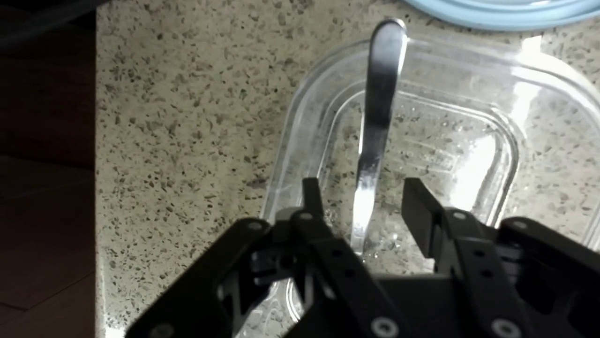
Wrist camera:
distance from camera to the spot at pixel (123, 34)? Round it.
22 cm.
distance from camera to the round blue-rimmed dish located at (515, 19)? Round it.
17 cm.
distance from camera to the spot at pixel (316, 51)? Round it.
20 cm.
distance from camera to the spot at pixel (419, 261)? Round it.
20 cm.
distance from camera to the spot at pixel (571, 193)? Round it.
18 cm.
distance from camera to the spot at pixel (431, 151)? Round it.
19 cm.
